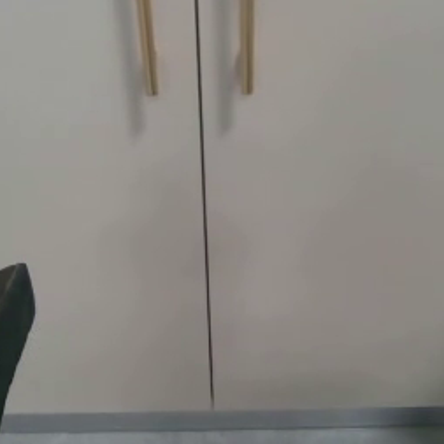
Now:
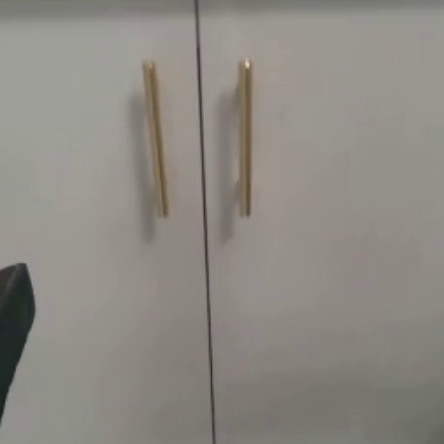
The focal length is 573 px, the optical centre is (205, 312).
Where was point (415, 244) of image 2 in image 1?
[439, 139]
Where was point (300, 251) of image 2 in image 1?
[309, 147]
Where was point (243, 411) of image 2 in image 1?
[243, 348]
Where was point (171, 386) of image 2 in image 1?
[163, 318]
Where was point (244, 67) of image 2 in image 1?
out of view
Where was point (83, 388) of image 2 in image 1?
[66, 320]
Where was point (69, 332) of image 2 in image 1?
[48, 250]
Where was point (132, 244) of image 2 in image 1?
[118, 138]
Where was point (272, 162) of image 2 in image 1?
[278, 30]
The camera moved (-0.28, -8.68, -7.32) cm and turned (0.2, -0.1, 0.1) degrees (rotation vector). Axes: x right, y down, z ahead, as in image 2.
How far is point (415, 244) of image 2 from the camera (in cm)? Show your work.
In image 1: (439, 139)
Lens distortion: small
Without the rotation = (439, 139) rotated by (-0.2, 0.1, -0.1) degrees = (440, 141)
Disparity in y = 141 − 244 = -103 px
Pixels from centre = 141 − 312 = -171 px
Depth = (focal length × move down − pixels from centre × move ahead) ÷ disparity = (573 × (-8.68) − (-171) × (-7.32)) ÷ (-103) = (-4973.64 − 1251.72) ÷ (-103) = -6225.36 ÷ (-103) = 60.4 cm
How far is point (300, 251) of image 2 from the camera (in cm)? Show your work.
In image 1: (309, 147)
Lens distortion: small
Without the rotation = (309, 147) rotated by (-0.2, 0.1, -0.1) degrees = (310, 149)
Disparity in y = 149 − 251 = -102 px
Pixels from centre = 149 − 312 = -163 px
Depth = (focal length × move down − pixels from centre × move ahead) ÷ disparity = (573 × (-8.68) − (-163) × (-7.32)) ÷ (-102) = (-4973.64 − 1193.16) ÷ (-102) = -6166.8 ÷ (-102) = 60.5 cm
